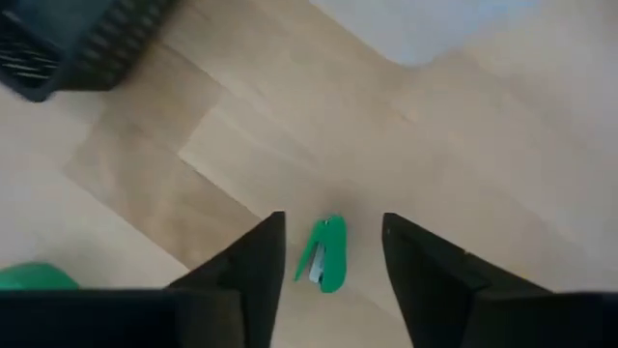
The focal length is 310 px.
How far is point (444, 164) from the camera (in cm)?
17.4
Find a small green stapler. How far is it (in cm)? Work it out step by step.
Pixel: (323, 253)
Edges: (317, 283), (339, 217)
Size in the image = sqrt((339 - 317)^2 + (283 - 217)^2) = 70 px
Real size ≈ 3.9 cm
Distance = focal length * real size / size in the image = 310 * 3.9 / 70 = 17.3 cm
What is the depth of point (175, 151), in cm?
17.8
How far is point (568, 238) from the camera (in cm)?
17.3
